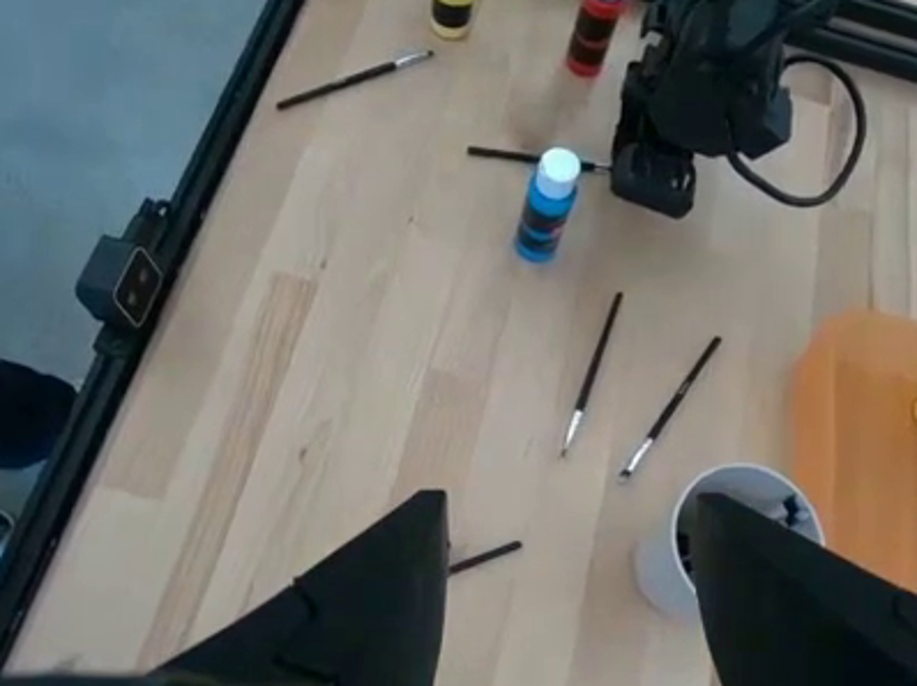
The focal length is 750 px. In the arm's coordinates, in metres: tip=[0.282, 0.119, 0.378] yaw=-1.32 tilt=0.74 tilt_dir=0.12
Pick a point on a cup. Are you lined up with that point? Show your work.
Cup: pixel (745, 482)
Going straight down, the gripper lands at: (452, 650)
Offset right in the picture ≈ 0.157 m
Offset up in the picture ≈ 0.085 m
Picture right, in the arm's axes = (cos(yaw), sin(yaw)) = (cos(-1.32), sin(-1.32)) = (0.248, -0.969)
Picture up, in the arm's axes = (-sin(yaw), cos(yaw)) = (0.969, 0.248)
Move = offset right × picture right + offset up × picture up = 0.157 × (0.248, -0.969) + 0.085 × (0.969, 0.248) = (0.121, -0.131) m
New position = tip + move = (0.282, 0.119) + (0.121, -0.131) = (0.403, -0.012) m
Length of the move = √(0.121² + (-0.131)²) = 0.178 m
Lined up (within 0.02 m)? 0.178 ≥ 0.02, so no
